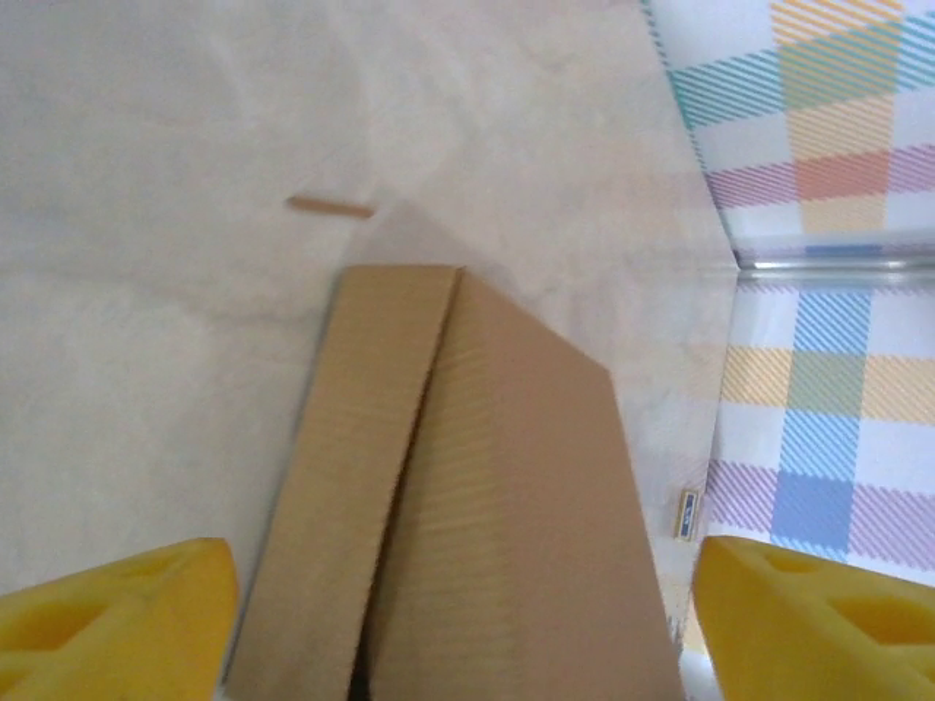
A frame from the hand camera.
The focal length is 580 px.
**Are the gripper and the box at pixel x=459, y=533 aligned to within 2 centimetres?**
no

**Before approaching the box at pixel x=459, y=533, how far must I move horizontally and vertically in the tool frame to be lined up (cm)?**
0.1 centimetres to the left / 4.4 centimetres down

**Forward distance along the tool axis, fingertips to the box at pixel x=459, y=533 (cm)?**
5.5 centimetres

